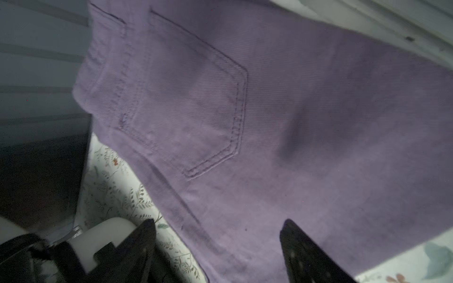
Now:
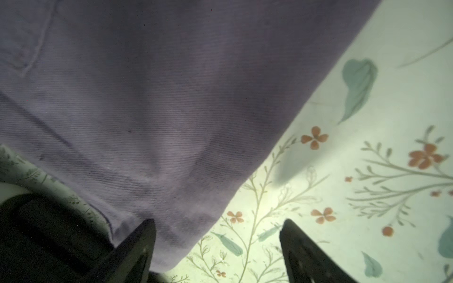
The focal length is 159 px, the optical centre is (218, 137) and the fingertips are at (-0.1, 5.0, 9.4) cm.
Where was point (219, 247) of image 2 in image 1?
out of view
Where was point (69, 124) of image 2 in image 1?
[203, 211]
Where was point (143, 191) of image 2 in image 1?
[242, 268]
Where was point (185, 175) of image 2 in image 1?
[278, 266]
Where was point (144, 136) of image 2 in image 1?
[255, 234]
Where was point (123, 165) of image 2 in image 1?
[232, 246]
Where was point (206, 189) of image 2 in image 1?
out of view
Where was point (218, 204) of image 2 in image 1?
out of view
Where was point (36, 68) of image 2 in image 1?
[198, 179]
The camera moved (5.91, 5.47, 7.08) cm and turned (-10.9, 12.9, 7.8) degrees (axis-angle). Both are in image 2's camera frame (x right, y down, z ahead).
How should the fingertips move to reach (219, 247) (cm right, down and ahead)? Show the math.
Same point in image 1: out of view, so can't triangulate
Estimated depth ≈ 15.3 cm
Right of the camera ≈ 0.1 cm
Down from the camera ≈ 9.9 cm
Offset = (right, down, depth) - fingertips = (0.1, 9.9, 15.3) - (-0.1, 5.0, 9.4) = (0.2, 4.9, 5.9) cm
Would the fingertips close on that exact spot? no
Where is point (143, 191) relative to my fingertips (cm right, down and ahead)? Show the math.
Same point in image 1: (242, 268)
Lens distortion: small
Corrected for the turn = (242, 268) rotated by (10.9, -12.9, -7.8) degrees = (219, 220)
Disparity in x = 219 - 143 = 76 px
Pixels from centre = 219 - 218 = 1 px
Depth = (focal length · move right - pixels from centre · move ahead) / disparity = (159 · 5.91 - 1 · 7.08) / 76 = (939.69 - 7.08) / 76 = 932.61 / 76 = 12.3 cm
Right of the camera ≈ -5.8 cm
Down from the camera ≈ 3.9 cm
Offset = (right, down, depth) - fingertips = (-5.8, 3.9, 12.3) - (-0.1, 5.0, 9.4) = (-5.7, -1.1, 2.9) cm
Would the fingertips close on that exact spot? no
